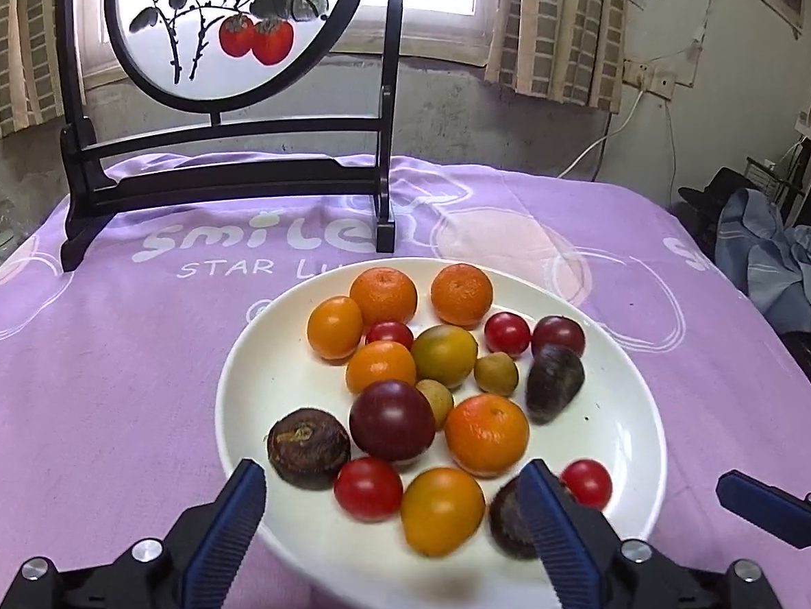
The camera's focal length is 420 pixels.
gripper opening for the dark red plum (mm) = 41
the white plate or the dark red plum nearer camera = dark red plum
